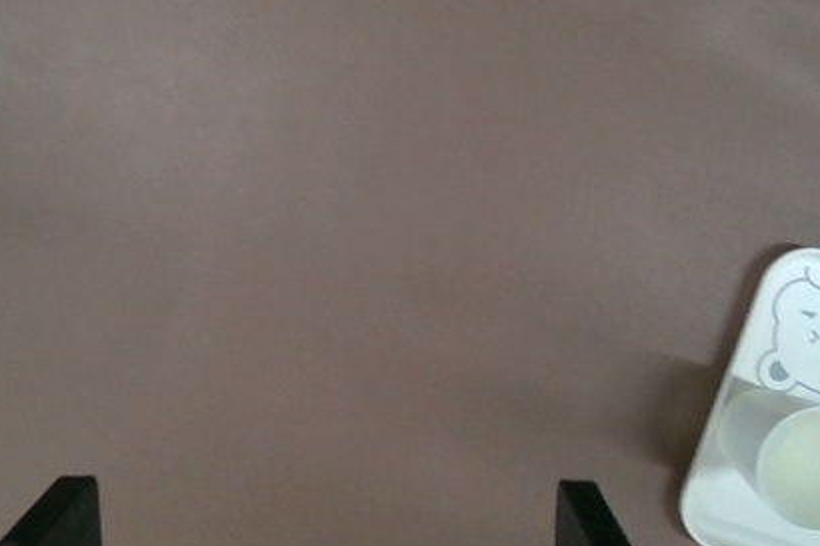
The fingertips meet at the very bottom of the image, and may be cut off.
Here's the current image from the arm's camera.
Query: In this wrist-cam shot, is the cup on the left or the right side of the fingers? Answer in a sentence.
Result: Measured against the claw, the cup lies right.
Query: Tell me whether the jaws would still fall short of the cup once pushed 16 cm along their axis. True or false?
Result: True.
